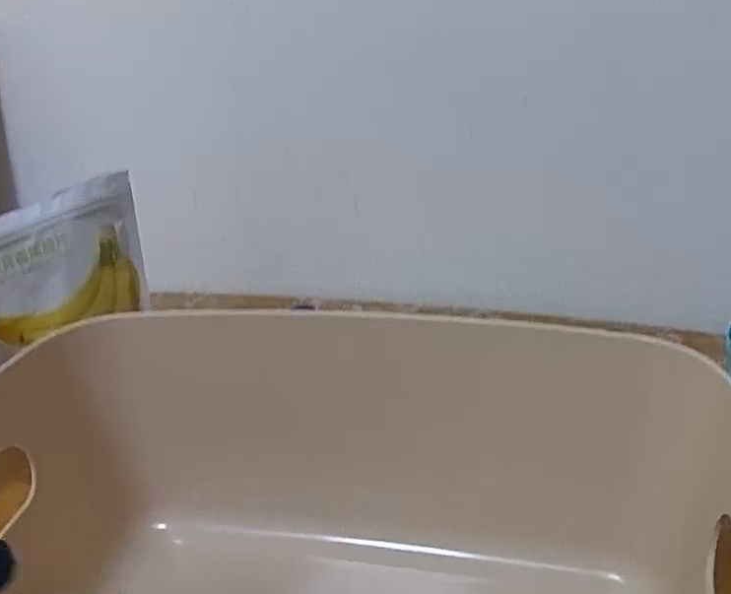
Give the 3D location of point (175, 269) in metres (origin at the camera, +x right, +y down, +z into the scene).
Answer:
(-0.171, -0.029, 0.651)

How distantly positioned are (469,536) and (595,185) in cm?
29.3

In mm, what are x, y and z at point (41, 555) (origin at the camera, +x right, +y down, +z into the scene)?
(-150, 106, 294)

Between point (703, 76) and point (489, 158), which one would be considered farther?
point (489, 158)

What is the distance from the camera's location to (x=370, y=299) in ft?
1.96

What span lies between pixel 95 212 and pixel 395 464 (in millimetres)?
261

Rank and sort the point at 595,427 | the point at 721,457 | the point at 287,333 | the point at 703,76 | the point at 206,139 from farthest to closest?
1. the point at 206,139
2. the point at 703,76
3. the point at 287,333
4. the point at 595,427
5. the point at 721,457

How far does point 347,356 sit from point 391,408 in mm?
28

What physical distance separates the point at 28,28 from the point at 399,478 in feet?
1.83

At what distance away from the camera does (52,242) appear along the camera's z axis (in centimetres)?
42.4

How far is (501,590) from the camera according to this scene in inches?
11.36

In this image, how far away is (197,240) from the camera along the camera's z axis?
0.63 m

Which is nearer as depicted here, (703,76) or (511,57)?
(703,76)

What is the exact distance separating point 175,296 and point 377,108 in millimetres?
249

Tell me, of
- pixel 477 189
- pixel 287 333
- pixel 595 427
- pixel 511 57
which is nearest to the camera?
pixel 595 427

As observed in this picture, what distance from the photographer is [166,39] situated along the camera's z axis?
0.57 meters

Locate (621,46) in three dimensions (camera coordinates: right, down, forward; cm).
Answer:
(16.3, -17.6, 46.0)

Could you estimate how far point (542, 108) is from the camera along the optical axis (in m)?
0.49

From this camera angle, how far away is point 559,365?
10.67 inches

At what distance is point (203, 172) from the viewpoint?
604 millimetres

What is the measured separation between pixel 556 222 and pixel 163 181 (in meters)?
0.33

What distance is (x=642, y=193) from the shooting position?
493 mm

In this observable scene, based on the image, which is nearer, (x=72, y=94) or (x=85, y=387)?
(x=85, y=387)
